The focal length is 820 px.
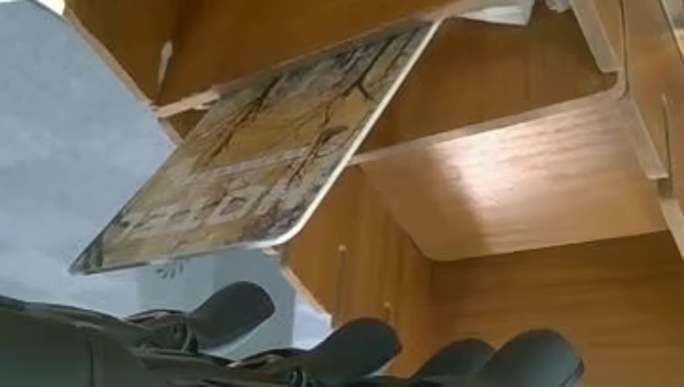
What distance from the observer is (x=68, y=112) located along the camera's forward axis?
2.104 meters

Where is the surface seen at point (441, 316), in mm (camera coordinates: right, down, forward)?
(32, 40, 265)

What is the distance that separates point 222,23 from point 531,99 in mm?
73

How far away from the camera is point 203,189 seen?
14.0 cm

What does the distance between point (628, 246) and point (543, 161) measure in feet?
0.126

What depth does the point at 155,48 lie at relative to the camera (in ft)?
0.621

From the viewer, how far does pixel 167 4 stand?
0.194 metres

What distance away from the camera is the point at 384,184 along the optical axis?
25.1 centimetres

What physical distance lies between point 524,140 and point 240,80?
87 mm

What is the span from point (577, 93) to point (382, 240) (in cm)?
11.5

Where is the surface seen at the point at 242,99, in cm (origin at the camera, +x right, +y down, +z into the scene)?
(-2.1, -2.0, 16.9)

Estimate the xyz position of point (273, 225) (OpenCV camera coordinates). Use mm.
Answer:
(-10, 4, 114)

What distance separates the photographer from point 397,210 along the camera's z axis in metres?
0.258

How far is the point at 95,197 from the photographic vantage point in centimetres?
263.9

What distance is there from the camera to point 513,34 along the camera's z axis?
162 millimetres

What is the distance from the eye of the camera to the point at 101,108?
81.65 inches
